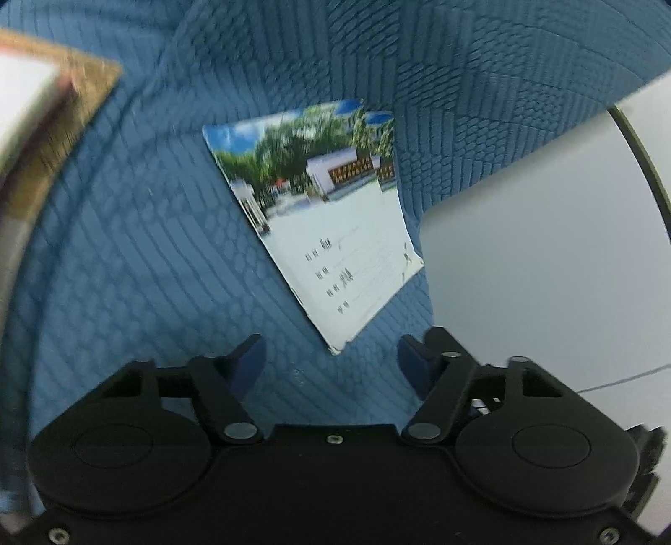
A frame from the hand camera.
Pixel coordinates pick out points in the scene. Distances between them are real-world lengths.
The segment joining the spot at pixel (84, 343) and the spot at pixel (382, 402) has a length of 9.0 in.
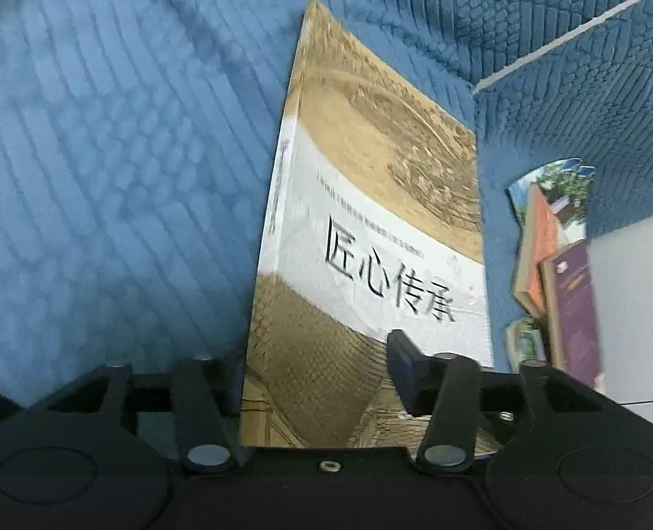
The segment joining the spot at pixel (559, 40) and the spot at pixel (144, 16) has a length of 14.3 in.
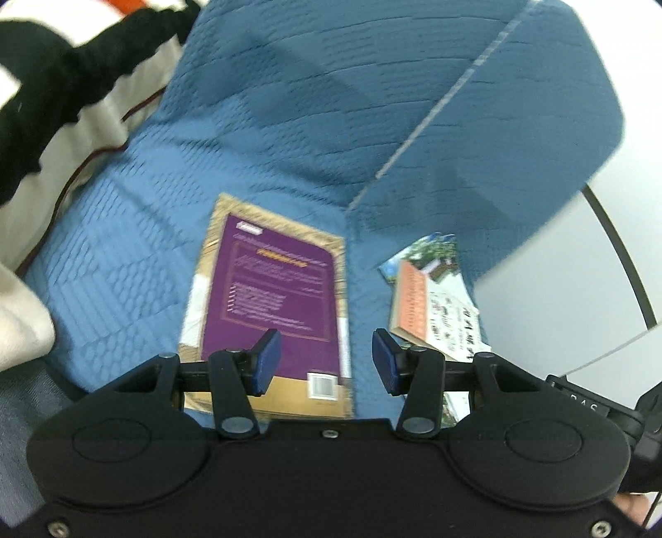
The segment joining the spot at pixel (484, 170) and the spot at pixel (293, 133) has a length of 12.0 in.
